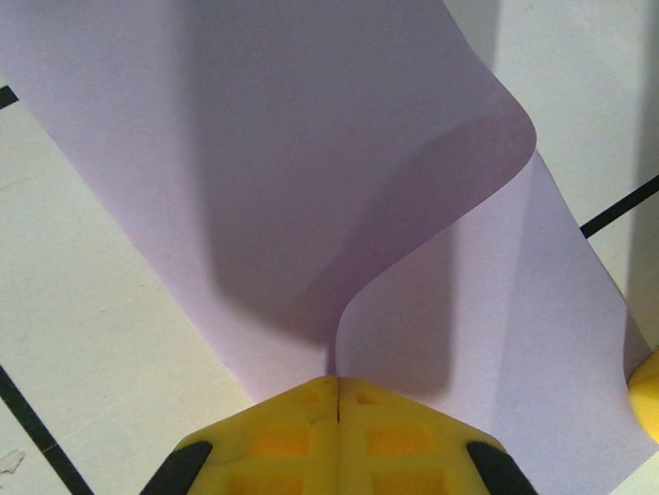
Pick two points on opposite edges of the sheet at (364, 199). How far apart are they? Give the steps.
Real size ≈ 10.0 cm
Edges: (198, 329), (505, 89)
Size in pixels = sqrt((505 - 198)^2 + (329 - 89)^2) = 390 px
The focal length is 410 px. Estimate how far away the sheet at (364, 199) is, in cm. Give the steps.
Distance = focal length * real size / size in pixels = 410 * 10.0 / 390 = 10.5 cm
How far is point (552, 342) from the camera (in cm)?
11.2
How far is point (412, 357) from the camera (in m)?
0.102
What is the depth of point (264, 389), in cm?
10.0
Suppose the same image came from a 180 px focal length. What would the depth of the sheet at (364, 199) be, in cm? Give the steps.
Distance = focal length * real size / size in pixels = 180 * 10.0 / 390 = 4.6 cm
